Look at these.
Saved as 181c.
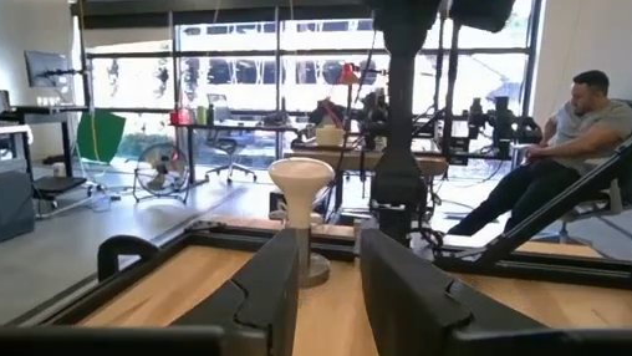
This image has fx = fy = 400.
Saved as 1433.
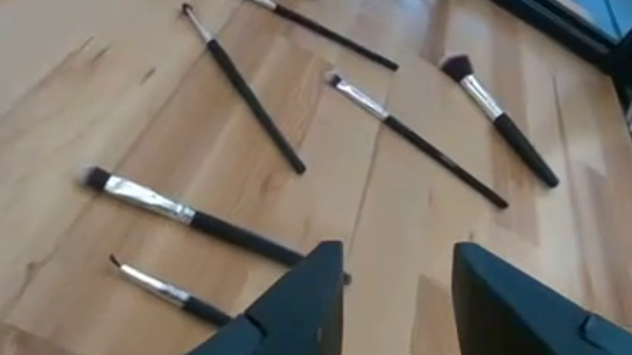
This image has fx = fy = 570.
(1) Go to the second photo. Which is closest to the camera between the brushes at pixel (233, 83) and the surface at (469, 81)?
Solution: brushes at pixel (233, 83)
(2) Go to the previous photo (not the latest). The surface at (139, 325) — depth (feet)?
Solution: 1.6
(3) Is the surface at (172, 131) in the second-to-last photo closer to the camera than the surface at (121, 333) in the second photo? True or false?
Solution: false
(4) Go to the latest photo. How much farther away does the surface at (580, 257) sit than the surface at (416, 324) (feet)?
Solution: 0.3
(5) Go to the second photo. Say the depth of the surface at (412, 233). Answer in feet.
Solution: 1.1
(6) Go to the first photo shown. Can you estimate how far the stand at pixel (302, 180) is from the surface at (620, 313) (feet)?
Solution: 1.5
